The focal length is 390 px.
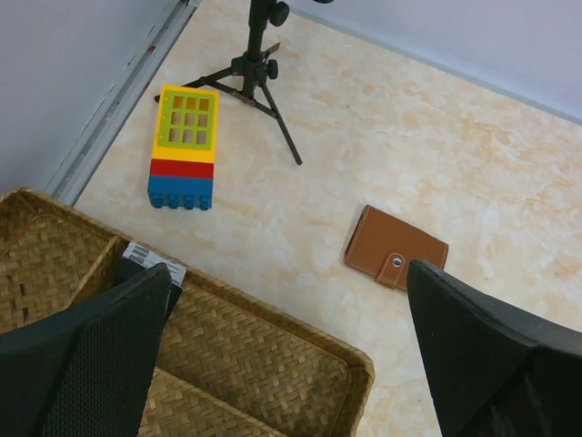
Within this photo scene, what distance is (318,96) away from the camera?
1.697 ft

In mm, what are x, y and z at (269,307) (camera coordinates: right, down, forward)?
(-19, 77, 343)

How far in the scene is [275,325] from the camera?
1.258 feet

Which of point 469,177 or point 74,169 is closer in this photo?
point 74,169

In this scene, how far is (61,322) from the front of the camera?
8.8cm

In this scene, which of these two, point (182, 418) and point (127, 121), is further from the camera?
point (127, 121)

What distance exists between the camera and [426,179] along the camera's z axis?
19.55 inches

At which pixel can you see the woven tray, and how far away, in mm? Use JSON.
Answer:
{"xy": [263, 350], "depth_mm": 377}

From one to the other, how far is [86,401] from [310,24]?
58.4 centimetres

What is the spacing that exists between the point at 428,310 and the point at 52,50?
40.6cm

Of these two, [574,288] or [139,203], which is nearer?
[139,203]

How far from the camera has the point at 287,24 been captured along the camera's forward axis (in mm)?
560

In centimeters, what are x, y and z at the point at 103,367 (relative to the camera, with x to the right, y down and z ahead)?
(-4.5, 3.6, 9.4)

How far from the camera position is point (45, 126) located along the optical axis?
1.290 feet

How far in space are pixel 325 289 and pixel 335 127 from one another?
8.28 inches

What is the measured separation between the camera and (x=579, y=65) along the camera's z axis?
0.547 metres

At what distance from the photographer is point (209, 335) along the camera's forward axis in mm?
373

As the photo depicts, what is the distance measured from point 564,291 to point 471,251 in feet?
0.408
